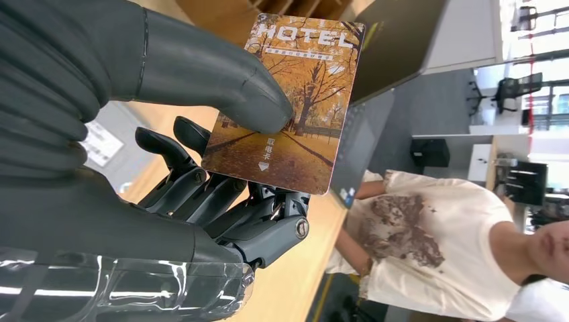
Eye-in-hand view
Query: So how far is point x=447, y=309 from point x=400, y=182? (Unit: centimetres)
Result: 38.9cm
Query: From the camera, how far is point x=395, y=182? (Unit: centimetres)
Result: 96.8cm
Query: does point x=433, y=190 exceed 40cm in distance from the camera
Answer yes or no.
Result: Yes
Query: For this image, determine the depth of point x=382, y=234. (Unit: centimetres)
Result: 87.6cm
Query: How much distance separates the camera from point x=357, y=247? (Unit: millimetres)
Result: 860mm
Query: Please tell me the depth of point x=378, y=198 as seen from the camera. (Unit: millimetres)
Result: 957mm
